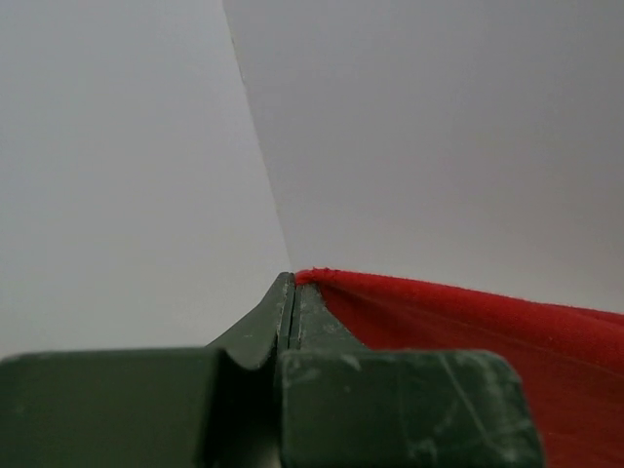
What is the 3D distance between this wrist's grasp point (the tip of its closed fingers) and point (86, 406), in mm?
119

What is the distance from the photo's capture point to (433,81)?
0.465m

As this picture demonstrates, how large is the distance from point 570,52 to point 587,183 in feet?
0.537

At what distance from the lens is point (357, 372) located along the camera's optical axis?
3.3 centimetres

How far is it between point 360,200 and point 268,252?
7.20 inches

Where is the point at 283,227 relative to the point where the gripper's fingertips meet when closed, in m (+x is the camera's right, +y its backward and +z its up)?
(-0.051, -0.544, 0.038)

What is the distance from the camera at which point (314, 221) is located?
66.1 cm

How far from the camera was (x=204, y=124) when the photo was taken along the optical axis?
468 millimetres

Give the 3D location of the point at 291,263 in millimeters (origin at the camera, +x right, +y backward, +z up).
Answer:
(-46, -747, -47)

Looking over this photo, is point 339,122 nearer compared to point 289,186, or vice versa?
point 339,122

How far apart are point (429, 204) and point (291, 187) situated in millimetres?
222

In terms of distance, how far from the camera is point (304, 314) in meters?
0.101

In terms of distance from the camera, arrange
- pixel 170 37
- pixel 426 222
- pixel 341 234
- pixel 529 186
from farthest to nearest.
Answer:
pixel 341 234 > pixel 426 222 > pixel 529 186 > pixel 170 37

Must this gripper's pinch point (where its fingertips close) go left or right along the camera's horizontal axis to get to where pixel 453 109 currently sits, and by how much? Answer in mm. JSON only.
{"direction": "right", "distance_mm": 180}

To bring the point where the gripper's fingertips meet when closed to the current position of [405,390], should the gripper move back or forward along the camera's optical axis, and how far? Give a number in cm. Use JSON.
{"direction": "back", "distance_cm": 11.8}

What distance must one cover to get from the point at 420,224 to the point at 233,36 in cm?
37.9

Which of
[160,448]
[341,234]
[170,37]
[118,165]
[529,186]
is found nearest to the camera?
[160,448]

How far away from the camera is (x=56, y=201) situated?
0.303 meters

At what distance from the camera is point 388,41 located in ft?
1.494

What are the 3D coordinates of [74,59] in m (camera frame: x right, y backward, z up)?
(-0.194, -0.305, 0.145)

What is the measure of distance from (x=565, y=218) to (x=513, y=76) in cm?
20.9

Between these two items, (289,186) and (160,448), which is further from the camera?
(289,186)

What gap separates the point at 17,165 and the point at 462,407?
0.339 m

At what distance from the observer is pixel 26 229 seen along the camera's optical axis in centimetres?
28.4

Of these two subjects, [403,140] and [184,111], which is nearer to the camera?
[184,111]

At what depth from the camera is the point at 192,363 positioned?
3.5 cm

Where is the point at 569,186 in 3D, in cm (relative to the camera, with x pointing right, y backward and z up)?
(32.7, -48.3, 6.8)
